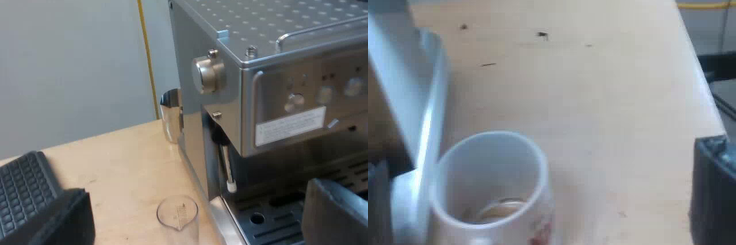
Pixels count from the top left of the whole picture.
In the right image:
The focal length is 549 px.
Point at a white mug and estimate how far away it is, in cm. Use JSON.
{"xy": [493, 200], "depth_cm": 42.8}
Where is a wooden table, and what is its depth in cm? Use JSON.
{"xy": [592, 84], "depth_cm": 55.7}
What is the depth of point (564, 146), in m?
0.50
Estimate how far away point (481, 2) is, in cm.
68.9
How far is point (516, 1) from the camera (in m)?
0.68
